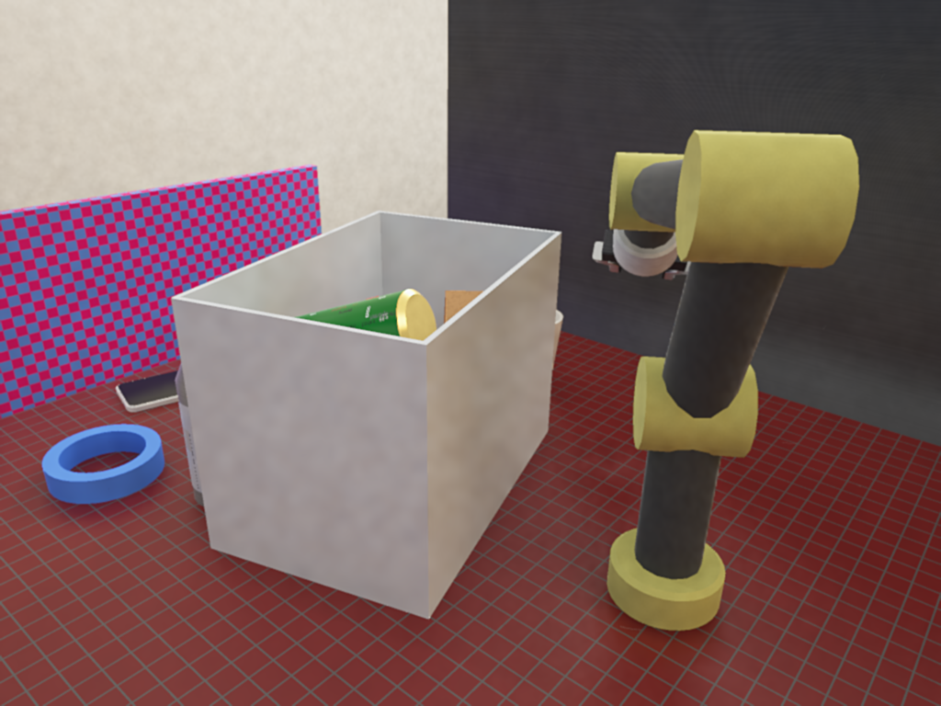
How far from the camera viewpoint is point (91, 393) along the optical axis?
33.56 inches

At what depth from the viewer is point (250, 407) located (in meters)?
0.526

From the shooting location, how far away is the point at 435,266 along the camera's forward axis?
2.506ft

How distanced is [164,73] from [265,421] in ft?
11.106

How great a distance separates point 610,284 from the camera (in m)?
1.117

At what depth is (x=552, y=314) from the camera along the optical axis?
2.376 feet

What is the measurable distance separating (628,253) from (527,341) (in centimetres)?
13.6

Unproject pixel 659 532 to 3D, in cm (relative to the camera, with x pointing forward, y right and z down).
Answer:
(51.9, 13.4, 12.8)

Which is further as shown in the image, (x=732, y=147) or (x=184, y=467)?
(x=184, y=467)

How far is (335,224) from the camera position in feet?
13.911

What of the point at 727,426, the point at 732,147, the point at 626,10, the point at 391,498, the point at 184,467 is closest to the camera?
the point at 732,147

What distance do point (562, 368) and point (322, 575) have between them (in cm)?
46.7

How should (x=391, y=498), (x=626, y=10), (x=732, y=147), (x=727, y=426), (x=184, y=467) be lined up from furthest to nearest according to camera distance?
(x=626, y=10), (x=184, y=467), (x=391, y=498), (x=727, y=426), (x=732, y=147)

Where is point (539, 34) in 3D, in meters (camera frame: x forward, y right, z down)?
(1.066, 0.101, -0.465)

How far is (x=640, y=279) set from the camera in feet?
3.551

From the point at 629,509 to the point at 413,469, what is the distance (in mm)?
261

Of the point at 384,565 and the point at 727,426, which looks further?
the point at 384,565

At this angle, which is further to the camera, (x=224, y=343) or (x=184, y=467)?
(x=184, y=467)

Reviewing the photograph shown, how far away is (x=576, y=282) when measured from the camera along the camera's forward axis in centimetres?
115.7

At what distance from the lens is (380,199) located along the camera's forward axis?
173.11 inches

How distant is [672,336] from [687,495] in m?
0.122

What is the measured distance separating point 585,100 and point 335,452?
74.0 centimetres

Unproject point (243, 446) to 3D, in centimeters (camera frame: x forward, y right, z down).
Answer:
(54.4, -17.0, 7.0)
